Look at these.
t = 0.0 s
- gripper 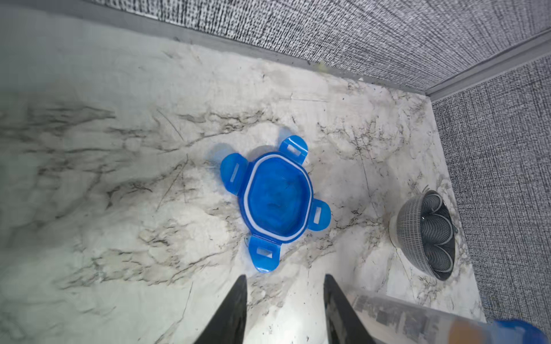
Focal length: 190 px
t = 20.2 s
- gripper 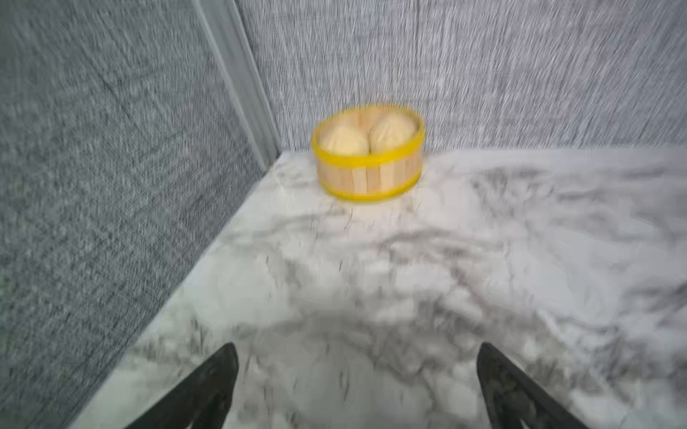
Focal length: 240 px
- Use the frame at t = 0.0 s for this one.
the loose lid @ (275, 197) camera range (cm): 19.1
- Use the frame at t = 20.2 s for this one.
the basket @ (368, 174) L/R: right
